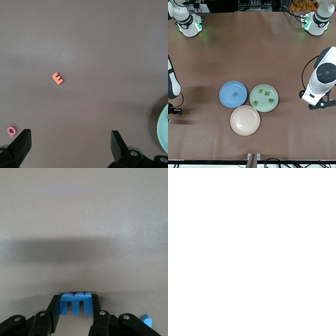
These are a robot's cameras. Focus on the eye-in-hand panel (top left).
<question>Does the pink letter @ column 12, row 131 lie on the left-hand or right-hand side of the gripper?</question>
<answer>Left, as far as I can tell.</answer>
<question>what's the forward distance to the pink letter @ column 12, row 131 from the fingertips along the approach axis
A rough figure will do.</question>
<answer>12 in from the fingertips.</answer>
